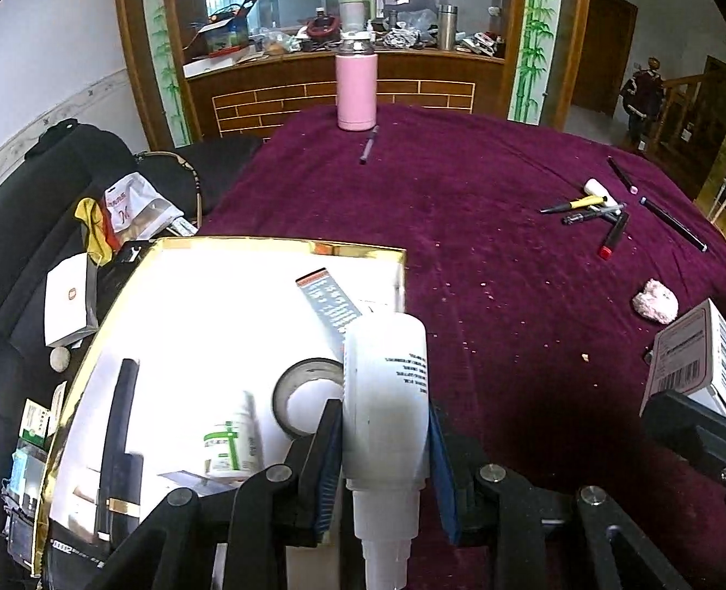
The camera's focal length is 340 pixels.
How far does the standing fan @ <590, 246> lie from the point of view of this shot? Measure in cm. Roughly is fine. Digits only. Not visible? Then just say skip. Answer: skip
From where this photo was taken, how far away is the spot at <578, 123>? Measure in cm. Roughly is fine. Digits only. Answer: 295
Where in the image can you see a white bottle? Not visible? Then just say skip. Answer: <385, 391>
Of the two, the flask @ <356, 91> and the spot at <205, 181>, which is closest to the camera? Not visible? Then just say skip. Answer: flask @ <356, 91>
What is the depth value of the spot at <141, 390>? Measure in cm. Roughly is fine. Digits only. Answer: 21
